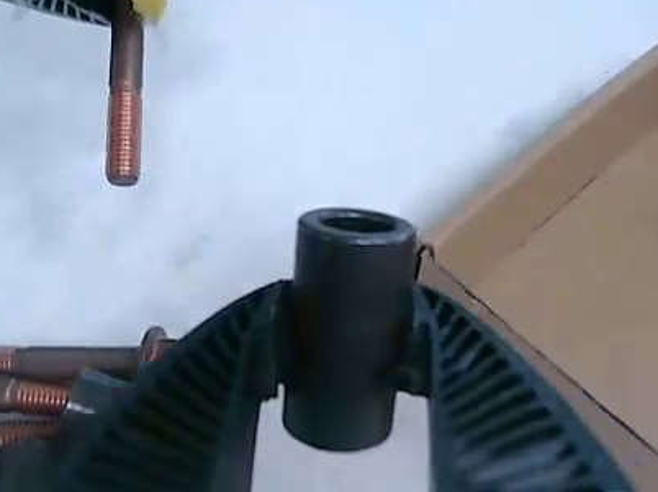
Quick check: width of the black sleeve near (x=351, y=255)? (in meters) around 0.021 meters
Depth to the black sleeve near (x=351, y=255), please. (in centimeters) around 12.0 centimeters
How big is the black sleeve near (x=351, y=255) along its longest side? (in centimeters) around 4.2 centimeters
